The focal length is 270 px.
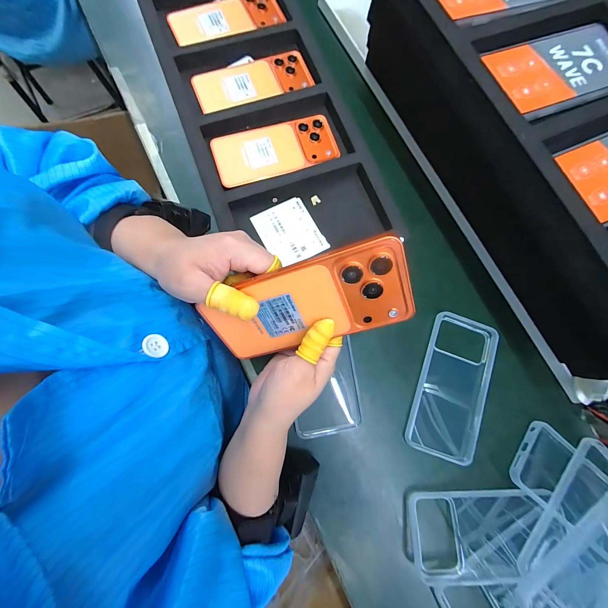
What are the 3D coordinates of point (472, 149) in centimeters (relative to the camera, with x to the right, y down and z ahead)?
(18.4, -17.0, 29.3)

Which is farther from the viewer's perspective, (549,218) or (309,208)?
(309,208)

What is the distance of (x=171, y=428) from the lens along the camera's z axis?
0.655 feet

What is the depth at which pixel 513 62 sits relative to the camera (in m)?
0.261

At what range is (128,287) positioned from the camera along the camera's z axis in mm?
213

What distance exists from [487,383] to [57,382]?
414 mm

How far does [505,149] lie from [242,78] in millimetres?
352

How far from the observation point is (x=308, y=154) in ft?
1.190

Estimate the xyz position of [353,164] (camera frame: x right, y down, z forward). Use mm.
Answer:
(65, -183, 351)

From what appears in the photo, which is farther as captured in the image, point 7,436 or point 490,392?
point 490,392

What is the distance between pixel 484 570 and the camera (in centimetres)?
28.4

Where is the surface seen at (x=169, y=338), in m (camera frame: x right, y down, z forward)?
(-0.113, 0.029, 0.226)

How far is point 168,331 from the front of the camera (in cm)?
22.9

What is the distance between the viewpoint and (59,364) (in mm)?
156

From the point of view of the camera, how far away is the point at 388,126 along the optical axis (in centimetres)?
40.2

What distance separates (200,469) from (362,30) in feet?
1.968

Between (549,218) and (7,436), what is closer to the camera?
(7,436)

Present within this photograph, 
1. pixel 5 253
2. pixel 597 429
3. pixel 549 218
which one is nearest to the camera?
pixel 5 253

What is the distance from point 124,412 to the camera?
183 mm

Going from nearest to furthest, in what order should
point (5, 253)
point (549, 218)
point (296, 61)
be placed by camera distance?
point (5, 253) → point (549, 218) → point (296, 61)

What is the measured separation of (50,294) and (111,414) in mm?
86

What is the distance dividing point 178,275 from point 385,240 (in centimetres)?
14.8

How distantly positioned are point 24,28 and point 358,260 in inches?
46.84
